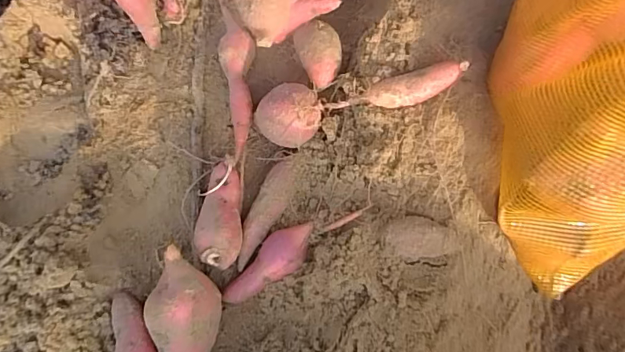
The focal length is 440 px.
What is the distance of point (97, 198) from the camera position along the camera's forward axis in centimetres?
47.8

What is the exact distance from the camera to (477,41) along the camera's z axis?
1.651ft

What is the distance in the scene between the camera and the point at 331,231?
17.50 inches

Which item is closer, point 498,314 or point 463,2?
point 498,314

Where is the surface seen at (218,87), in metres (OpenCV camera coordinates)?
(-0.110, -0.104, 0.522)

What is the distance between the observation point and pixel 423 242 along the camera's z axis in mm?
419

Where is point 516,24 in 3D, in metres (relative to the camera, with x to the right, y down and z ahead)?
(0.201, -0.149, 0.430)

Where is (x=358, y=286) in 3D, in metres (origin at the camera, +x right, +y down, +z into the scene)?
(0.044, 0.107, 0.423)

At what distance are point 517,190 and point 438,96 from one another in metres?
0.126

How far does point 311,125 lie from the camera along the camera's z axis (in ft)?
1.528

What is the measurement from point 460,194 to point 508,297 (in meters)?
0.122

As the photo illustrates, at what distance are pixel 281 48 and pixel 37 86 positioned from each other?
29.0 cm

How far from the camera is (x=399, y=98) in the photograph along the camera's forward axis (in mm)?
456

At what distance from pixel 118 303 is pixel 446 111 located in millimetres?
378

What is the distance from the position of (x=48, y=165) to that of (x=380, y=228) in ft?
1.210

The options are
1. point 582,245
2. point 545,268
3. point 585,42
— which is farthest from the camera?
point 545,268

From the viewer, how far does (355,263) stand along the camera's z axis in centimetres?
41.2

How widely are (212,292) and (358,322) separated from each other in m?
0.140

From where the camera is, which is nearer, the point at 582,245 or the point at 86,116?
the point at 582,245

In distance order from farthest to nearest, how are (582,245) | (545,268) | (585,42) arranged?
(545,268)
(582,245)
(585,42)

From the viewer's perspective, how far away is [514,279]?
474 mm

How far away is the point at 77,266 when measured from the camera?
42.1 cm

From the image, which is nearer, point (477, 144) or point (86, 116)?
point (477, 144)
